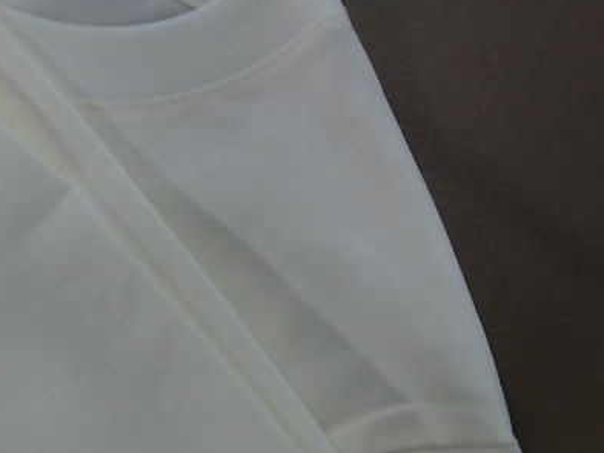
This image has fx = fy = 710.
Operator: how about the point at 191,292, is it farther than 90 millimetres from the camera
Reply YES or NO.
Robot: YES
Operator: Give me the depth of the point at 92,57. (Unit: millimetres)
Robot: 198 millimetres
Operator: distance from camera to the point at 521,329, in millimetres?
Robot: 172 millimetres
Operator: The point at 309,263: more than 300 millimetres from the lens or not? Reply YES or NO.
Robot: NO
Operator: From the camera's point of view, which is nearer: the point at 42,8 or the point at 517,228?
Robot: the point at 517,228
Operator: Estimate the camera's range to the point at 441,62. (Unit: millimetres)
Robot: 184 millimetres
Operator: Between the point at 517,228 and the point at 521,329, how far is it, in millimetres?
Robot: 25 millimetres
